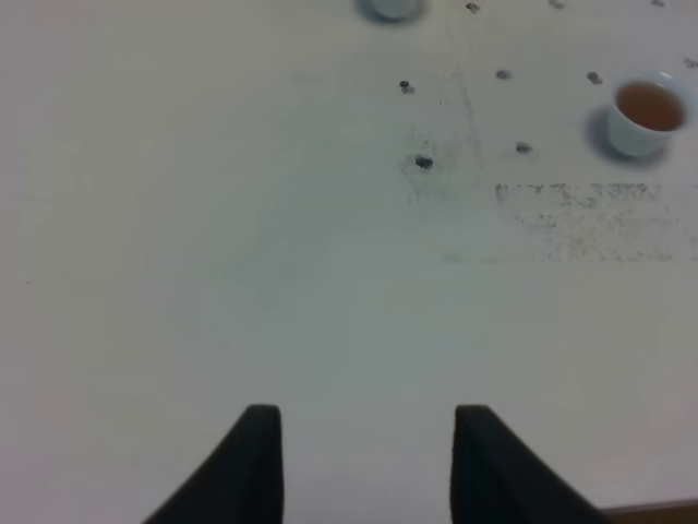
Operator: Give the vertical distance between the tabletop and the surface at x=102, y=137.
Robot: 0.0 centimetres
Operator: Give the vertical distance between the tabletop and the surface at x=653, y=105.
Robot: 1.8 centimetres
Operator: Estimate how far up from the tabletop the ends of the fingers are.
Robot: 17.8 centimetres
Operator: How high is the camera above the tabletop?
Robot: 29.9 centimetres
